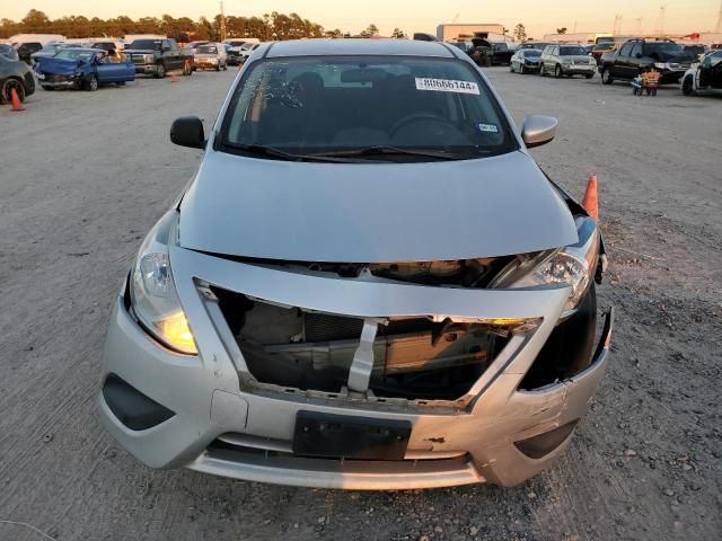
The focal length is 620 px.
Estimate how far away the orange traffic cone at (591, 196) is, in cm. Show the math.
Opposite edges: (593, 174), (593, 218)
Real size ≈ 37.6 cm
Apparent size = 218 − 174 = 44 px
Distance = focal length × real size ÷ apparent size = 620 × 37.6 ÷ 44 = 529.8 cm
